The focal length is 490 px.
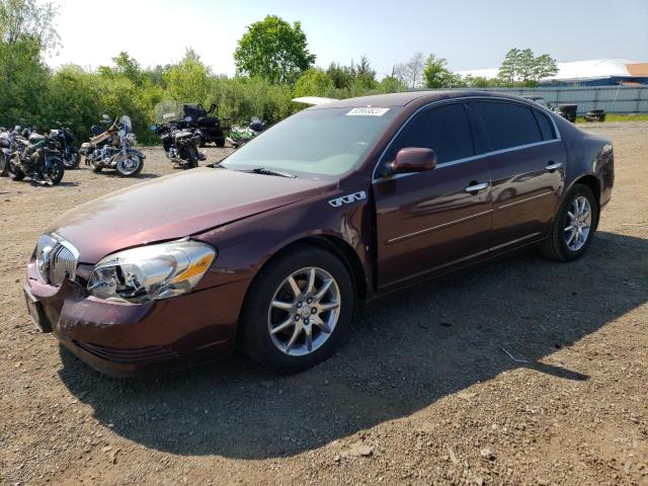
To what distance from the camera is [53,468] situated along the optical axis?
7.47 feet

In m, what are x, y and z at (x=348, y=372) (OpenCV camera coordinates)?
(0.15, 0.80, 3.01)

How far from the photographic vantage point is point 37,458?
234cm

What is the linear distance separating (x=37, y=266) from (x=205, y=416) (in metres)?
1.44

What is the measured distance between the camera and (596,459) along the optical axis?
7.38 ft

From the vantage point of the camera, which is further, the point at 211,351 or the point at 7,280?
the point at 7,280

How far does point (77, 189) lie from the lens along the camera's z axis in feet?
32.5

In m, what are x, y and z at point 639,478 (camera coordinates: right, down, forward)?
(1.38, 1.03, 2.13)

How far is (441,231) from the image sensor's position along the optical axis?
3580 mm

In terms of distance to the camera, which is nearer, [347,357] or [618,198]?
[347,357]

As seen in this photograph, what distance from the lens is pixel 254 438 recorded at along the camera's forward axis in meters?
2.44

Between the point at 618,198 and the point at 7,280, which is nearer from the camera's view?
the point at 7,280

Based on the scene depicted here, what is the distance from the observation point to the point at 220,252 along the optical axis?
2.56 metres

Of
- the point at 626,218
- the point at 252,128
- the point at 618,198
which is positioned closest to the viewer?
the point at 626,218

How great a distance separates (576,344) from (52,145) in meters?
11.6

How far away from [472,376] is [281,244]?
4.58 ft

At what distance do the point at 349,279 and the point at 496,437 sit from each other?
1.23 meters

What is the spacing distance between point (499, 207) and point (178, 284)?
2.67 m

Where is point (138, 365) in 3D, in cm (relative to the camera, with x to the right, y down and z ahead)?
(-94, 62, 246)

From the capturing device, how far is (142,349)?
2.45 meters

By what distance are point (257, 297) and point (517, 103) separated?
10.4 feet

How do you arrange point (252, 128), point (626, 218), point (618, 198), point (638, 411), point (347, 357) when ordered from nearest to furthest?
1. point (638, 411)
2. point (347, 357)
3. point (626, 218)
4. point (618, 198)
5. point (252, 128)

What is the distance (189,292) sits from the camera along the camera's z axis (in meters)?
2.48
